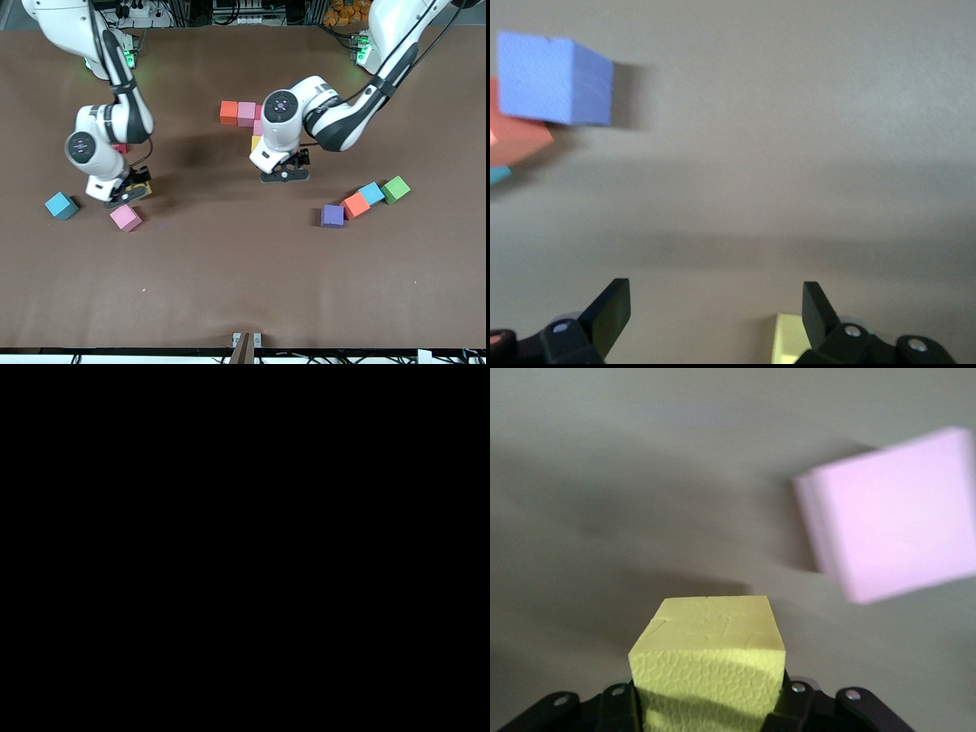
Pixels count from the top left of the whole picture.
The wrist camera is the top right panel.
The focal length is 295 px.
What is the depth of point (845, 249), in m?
0.272
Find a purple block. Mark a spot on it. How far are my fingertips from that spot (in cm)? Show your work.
Where the fingertips would meet: pixel (716, 296), depth ≈ 16.4 cm
Purple block: pixel (554, 80), depth ≈ 21.5 cm
Ahead = object depth - fingertip depth = 21.5 - 16.4 = 5.1 cm
Right of the fingertips ≈ -12.3 cm
Down from the fingertips ≈ -14.0 cm
Total distance = sqrt(ahead^2 + right^2 + down^2) = sqrt(5.1^2 + (-12.3)^2 + (-14.0)^2) = 19.3 cm
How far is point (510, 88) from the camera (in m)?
0.220
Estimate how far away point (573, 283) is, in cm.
31.0
